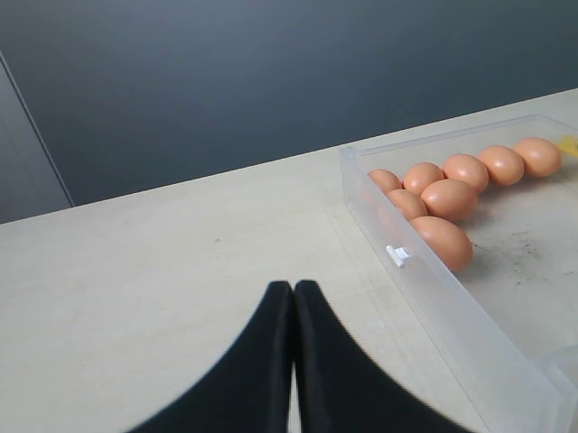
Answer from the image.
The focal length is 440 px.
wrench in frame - No.
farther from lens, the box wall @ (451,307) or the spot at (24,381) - The spot at (24,381).
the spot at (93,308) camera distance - 0.421 meters.
